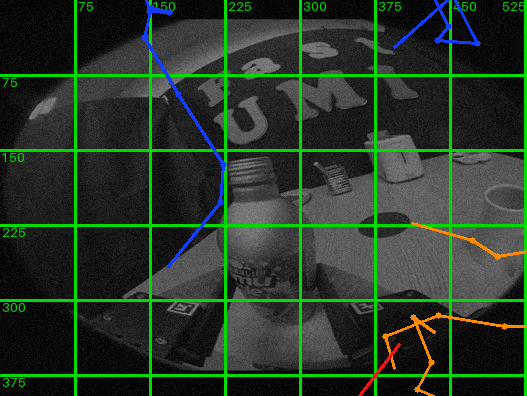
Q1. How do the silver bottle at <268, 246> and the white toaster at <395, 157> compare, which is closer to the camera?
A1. the silver bottle

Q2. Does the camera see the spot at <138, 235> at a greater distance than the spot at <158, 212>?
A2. no

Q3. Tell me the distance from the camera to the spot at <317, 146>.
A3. 867 millimeters

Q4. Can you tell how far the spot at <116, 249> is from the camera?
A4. 639 millimeters

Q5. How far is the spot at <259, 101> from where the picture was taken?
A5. 884 millimeters

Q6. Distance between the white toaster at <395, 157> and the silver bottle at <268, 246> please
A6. 534 millimeters

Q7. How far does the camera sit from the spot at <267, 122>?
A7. 922 millimeters

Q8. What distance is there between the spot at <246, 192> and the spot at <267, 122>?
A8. 930 millimeters

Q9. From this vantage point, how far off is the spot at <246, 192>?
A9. 111 millimeters

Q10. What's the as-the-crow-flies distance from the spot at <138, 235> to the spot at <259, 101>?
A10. 998 millimeters

